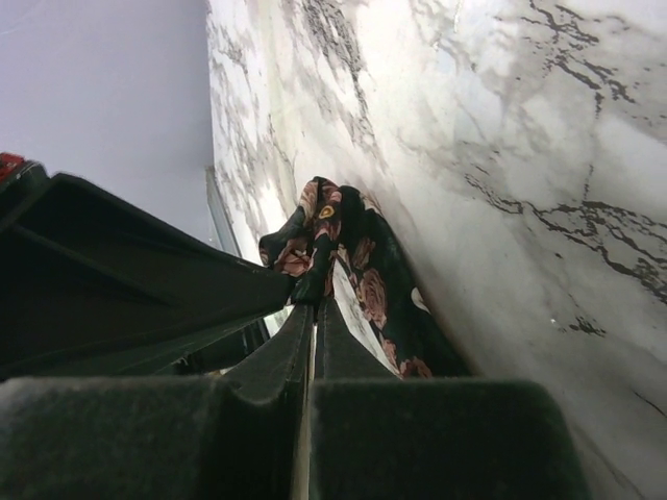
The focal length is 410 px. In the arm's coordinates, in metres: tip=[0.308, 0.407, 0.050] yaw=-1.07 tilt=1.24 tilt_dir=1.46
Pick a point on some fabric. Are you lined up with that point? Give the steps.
Fabric: at (337, 223)
Going straight down, the gripper lands at: (375, 295)
Offset right in the picture ≈ -0.012 m
Offset up in the picture ≈ 0.027 m
Picture right, in the arm's axes = (cos(yaw), sin(yaw)) = (cos(-1.07), sin(-1.07)) = (0.480, -0.877)
Picture up, in the arm's axes = (-sin(yaw), cos(yaw)) = (0.877, 0.480)
Move = offset right × picture right + offset up × picture up = -0.012 × (0.480, -0.877) + 0.027 × (0.877, 0.480) = (0.018, 0.023) m
New position = tip + move = (0.308, 0.407) + (0.018, 0.023) = (0.326, 0.430) m
Distance to move = √(0.018² + 0.023²) = 0.029 m
Lined up (within 0.02 m)? 0.029 ≥ 0.02, so no
